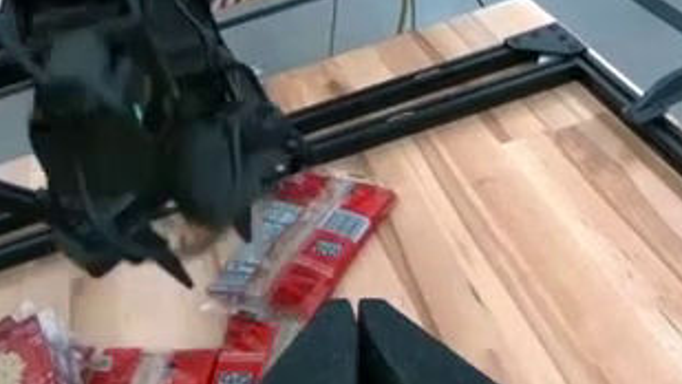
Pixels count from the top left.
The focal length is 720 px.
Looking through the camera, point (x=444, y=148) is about 68 cm away.
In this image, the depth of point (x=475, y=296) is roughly 55 cm.
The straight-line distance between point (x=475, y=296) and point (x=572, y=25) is 205 cm.
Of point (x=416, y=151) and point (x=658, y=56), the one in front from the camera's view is point (x=416, y=151).
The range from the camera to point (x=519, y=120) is 70 cm.
